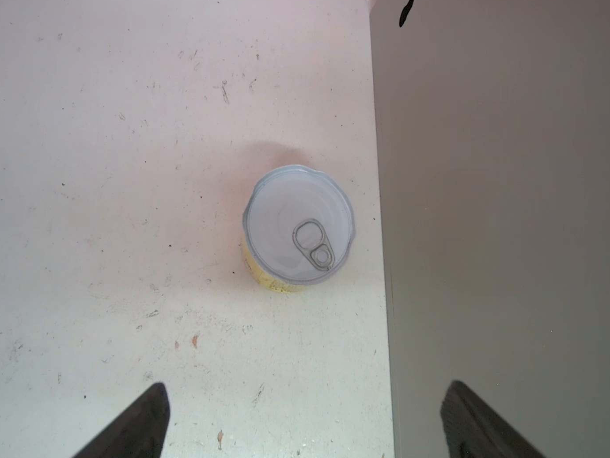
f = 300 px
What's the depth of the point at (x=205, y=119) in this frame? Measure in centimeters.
26.0 centimeters.
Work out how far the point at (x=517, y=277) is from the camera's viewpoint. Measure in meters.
0.138 meters.
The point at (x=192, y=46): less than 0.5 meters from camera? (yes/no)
Yes.
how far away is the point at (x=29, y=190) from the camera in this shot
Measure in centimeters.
21.5 centimeters.
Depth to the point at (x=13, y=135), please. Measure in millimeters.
222 millimeters.
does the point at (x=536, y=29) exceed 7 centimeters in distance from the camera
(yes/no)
Yes.
